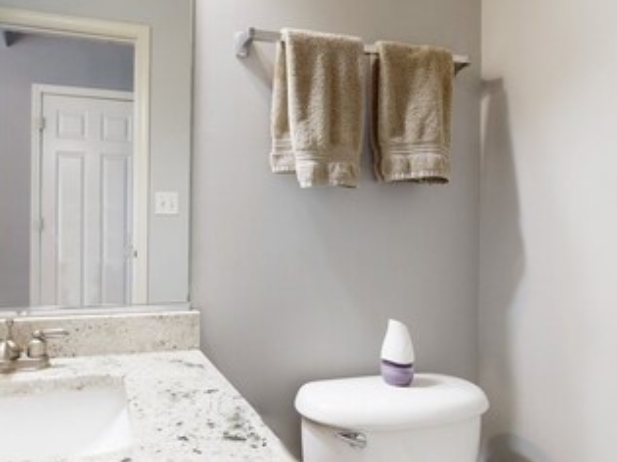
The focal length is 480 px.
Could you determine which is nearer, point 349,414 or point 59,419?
point 59,419

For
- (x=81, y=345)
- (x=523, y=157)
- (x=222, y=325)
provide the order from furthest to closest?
(x=523, y=157), (x=222, y=325), (x=81, y=345)

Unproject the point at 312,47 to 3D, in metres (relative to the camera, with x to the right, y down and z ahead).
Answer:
(0.00, -0.43, 1.15)

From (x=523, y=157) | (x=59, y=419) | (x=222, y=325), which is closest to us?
(x=59, y=419)

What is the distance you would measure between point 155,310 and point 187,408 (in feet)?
1.30

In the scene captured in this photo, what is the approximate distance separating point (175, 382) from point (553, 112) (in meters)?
1.09

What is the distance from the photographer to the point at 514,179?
4.61 feet

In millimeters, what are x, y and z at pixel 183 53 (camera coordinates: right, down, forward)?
(-308, -426, 1123)

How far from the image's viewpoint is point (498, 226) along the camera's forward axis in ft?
4.74

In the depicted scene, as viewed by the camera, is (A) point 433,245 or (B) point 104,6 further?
(A) point 433,245

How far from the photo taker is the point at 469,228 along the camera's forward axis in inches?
58.3

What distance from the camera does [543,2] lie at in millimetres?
1331

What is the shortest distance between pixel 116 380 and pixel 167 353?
0.59ft

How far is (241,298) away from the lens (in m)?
1.18

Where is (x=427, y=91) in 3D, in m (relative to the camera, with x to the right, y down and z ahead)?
(0.28, -0.35, 1.29)

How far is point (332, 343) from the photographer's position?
129 cm

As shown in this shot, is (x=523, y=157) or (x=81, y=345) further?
(x=523, y=157)

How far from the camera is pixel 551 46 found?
1.31 metres

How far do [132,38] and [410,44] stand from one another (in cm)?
75

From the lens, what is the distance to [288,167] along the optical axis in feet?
3.81

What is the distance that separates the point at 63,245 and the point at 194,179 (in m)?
0.34

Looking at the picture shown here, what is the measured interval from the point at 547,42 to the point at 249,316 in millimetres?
994

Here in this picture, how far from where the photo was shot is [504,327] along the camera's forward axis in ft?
4.68
